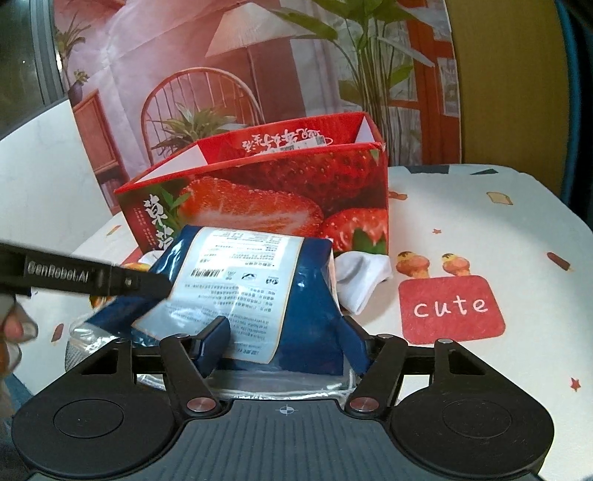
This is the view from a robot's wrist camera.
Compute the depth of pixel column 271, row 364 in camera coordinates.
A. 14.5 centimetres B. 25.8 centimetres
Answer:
A.
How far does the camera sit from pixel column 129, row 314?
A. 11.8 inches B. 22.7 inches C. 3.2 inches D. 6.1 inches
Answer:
D.
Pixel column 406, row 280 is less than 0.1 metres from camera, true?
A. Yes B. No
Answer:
B.
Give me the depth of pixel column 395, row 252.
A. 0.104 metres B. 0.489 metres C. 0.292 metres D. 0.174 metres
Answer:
C.
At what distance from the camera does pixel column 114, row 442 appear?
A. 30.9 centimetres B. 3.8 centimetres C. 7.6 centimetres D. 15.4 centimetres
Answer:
B.
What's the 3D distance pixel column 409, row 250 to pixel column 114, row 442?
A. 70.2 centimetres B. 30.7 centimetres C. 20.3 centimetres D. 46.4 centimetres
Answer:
B.
